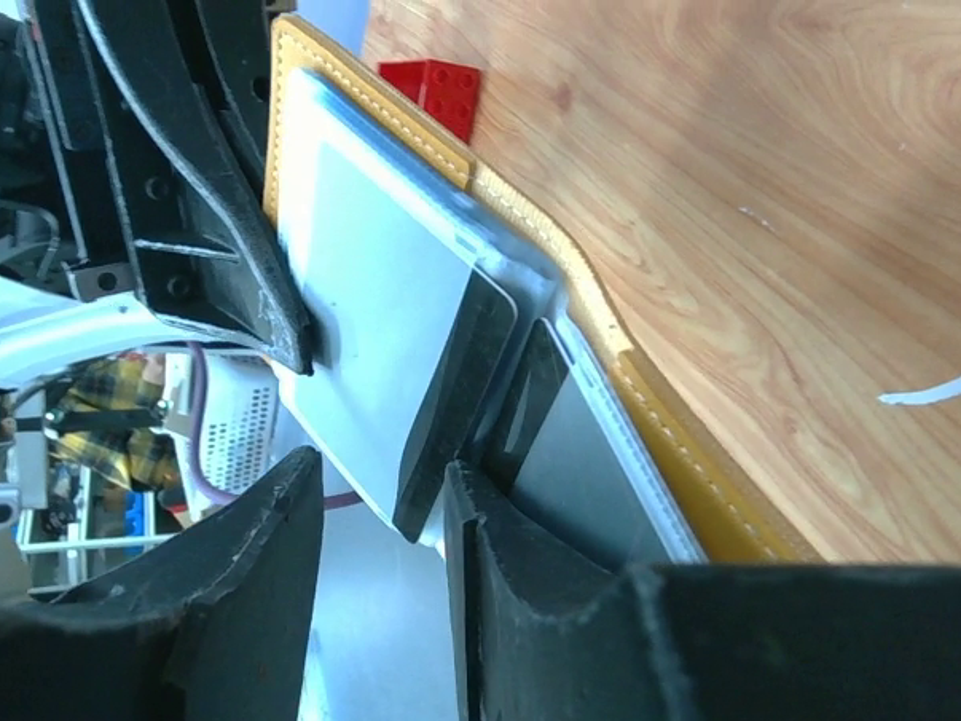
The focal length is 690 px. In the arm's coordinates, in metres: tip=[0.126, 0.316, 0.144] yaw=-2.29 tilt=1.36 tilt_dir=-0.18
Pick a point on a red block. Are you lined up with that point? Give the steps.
Red block: pixel (442, 83)
Spot straight below the gripper: (411, 461)
Error right in the image: about -0.185 m (measured parallel to the ground, though from here the point appears right of the landing spot)
Error up in the image: about 0.209 m
Image right, in the arm's axes = (cos(yaw), sin(yaw)) = (cos(-2.29), sin(-2.29)) = (-0.659, -0.752)
Image up, in the arm's axes = (-sin(yaw), cos(yaw)) = (0.752, -0.659)
Move = error right * image right + error up * image up = -0.185 * (-0.659, -0.752) + 0.209 * (0.752, -0.659) = (0.279, 0.001) m
New position = tip + move = (0.126, 0.316) + (0.279, 0.001) = (0.405, 0.317) m
Distance to move = sqrt(0.279^2 + 0.001^2) = 0.279 m
Lined up (within 0.02 m)? 0.279 >= 0.02, so no
